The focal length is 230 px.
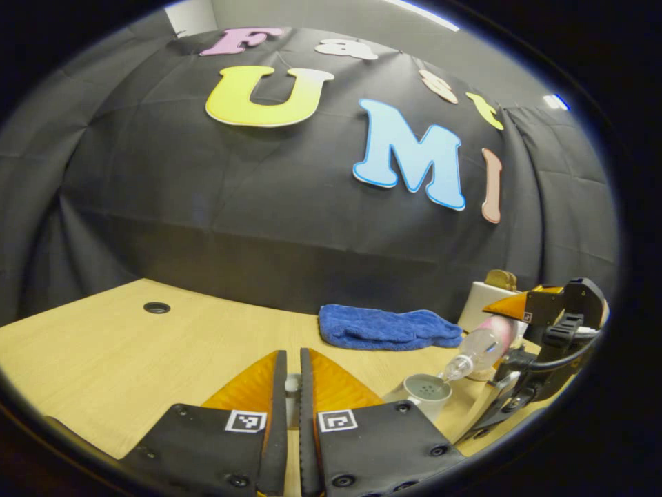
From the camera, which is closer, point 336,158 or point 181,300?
point 181,300

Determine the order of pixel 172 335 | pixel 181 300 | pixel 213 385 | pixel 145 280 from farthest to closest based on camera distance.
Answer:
pixel 145 280, pixel 181 300, pixel 172 335, pixel 213 385

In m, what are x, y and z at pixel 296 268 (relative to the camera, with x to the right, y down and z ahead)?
(-0.084, 0.057, 0.537)

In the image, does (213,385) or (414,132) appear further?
(414,132)

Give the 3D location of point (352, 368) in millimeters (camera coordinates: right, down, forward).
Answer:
(46, 227, 321)

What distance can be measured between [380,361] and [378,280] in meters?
0.263

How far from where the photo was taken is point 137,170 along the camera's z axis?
398 mm

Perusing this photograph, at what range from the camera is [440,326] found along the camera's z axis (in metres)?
0.522

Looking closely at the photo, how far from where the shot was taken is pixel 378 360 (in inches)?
14.32

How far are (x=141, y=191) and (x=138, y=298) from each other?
1.088 ft

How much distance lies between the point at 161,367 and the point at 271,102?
2.376 ft

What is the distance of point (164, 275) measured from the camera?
1.548 ft

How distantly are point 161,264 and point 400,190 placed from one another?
0.696 metres

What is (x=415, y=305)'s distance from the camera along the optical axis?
61.5cm

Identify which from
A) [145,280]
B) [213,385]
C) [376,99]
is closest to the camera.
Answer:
[213,385]

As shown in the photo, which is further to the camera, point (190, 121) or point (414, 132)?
point (414, 132)

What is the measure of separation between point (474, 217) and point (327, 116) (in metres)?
0.594

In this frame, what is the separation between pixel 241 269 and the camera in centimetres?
51.1

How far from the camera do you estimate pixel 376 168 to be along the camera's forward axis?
0.558 meters

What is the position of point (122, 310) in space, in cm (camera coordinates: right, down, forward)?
(-38.5, 13.4, 25.8)

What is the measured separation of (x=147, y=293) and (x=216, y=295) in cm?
18.9

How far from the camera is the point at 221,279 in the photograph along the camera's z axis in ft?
1.654

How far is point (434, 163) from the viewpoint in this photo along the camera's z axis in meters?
0.591
